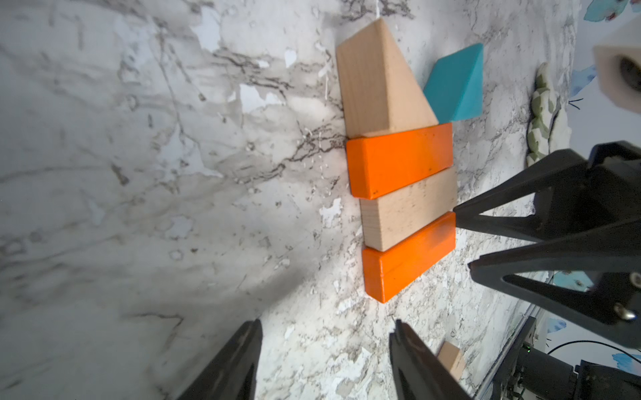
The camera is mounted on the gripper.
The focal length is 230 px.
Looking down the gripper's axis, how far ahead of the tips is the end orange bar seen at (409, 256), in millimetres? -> 48 mm.
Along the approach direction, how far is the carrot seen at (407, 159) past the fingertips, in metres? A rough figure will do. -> 0.06 m.
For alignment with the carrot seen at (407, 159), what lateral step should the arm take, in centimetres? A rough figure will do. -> 5 cm right.
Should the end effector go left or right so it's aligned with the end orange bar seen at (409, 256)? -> Right.
